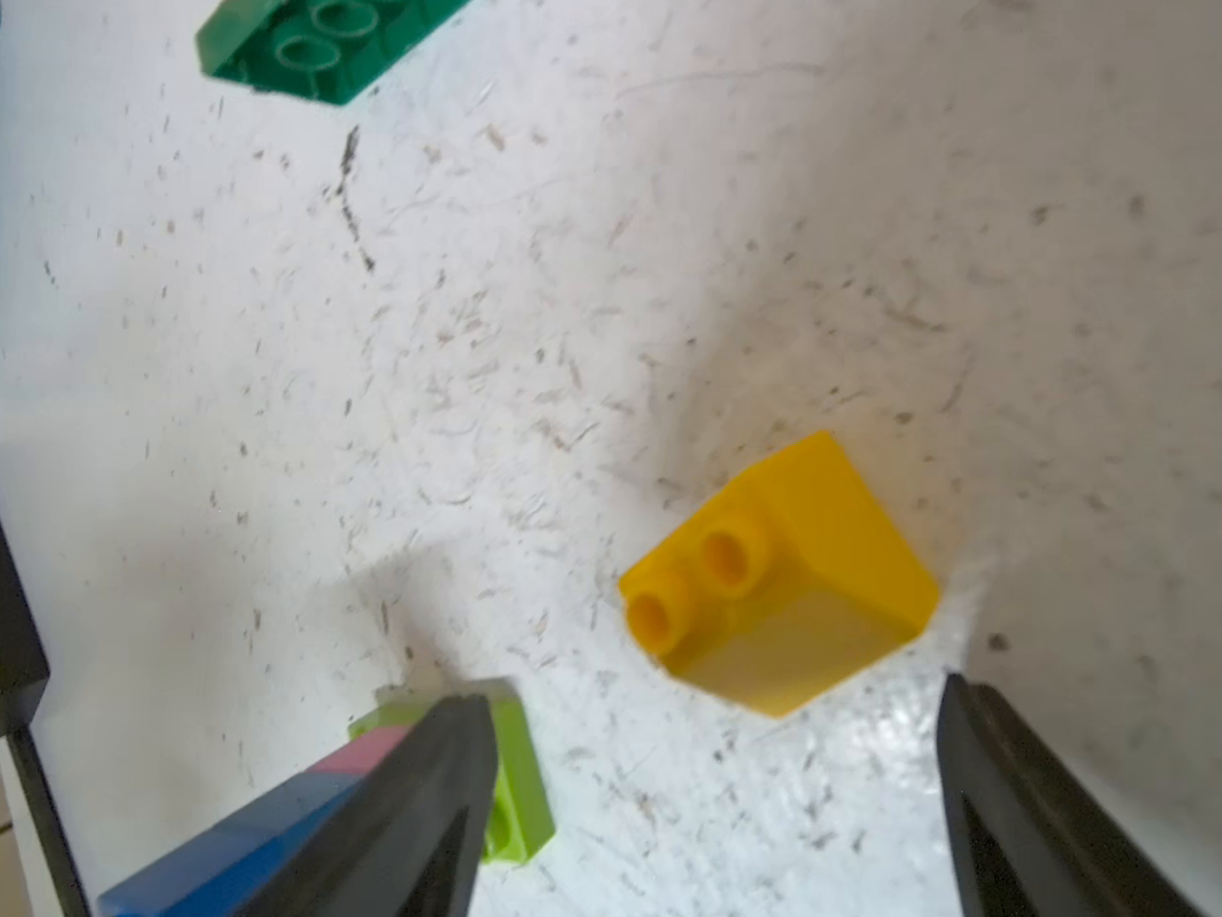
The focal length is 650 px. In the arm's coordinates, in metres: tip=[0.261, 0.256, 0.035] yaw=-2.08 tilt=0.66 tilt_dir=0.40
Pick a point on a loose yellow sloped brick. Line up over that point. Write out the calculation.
Loose yellow sloped brick: at (782, 577)
Going straight down, the gripper lands at: (739, 702)
Gap right in the image ~ 0.010 m
Gap up in the image ~ 0.023 m
Image right, in the arm's axes = (cos(yaw), sin(yaw)) = (cos(-2.08), sin(-2.08)) = (-0.487, -0.873)
Image up, in the arm's axes = (-sin(yaw), cos(yaw)) = (0.873, -0.487)
Move = gap right * image right + gap up * image up = 0.010 * (-0.487, -0.873) + 0.023 * (0.873, -0.487) = (0.015, -0.020) m
Goal = tip + move = (0.261, 0.256) + (0.015, -0.020) = (0.276, 0.236) m
Length of the move = sqrt(0.015**2 + (-0.020)**2) = 0.025 m
Lined up before the move (within 0.02 m)? 0.025 >= 0.02, so no
